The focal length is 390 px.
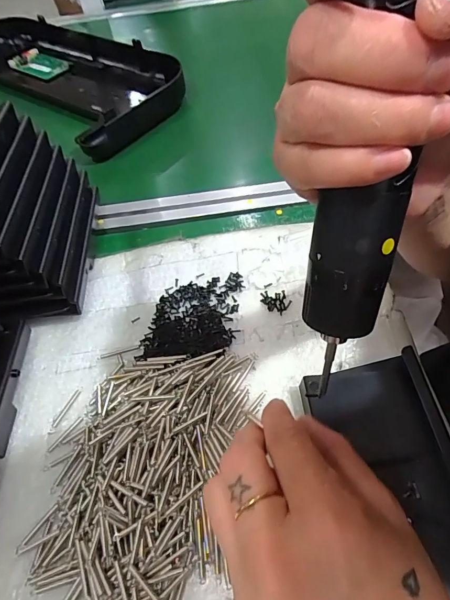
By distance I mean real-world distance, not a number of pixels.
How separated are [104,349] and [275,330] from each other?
144mm

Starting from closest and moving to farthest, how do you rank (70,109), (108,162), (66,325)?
(66,325) < (108,162) < (70,109)

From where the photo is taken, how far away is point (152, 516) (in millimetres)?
231

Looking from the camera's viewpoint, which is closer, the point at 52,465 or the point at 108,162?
the point at 52,465

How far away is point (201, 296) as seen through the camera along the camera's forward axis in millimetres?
349

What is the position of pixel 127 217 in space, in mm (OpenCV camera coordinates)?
(-106, -89, 445)

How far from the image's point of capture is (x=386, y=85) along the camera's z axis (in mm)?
112

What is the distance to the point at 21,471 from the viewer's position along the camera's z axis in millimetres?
278

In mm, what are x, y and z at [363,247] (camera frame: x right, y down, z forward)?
(53, -19, 143)

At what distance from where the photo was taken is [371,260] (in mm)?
145

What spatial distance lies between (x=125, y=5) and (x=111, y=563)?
101.5 cm

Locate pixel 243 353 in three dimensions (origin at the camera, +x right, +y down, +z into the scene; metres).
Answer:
(0.016, 0.045, 0.309)

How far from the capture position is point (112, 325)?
344mm

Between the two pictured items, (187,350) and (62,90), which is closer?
(187,350)

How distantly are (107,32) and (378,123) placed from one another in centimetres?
90.2

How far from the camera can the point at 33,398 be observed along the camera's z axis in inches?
12.30

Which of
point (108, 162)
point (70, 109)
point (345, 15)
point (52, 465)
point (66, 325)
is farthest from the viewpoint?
point (70, 109)

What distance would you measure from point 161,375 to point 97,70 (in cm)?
61.6

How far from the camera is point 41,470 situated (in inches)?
10.86

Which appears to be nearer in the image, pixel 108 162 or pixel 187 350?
pixel 187 350

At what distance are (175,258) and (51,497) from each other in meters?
0.220

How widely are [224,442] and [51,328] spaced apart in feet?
0.618

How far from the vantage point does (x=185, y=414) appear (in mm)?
271
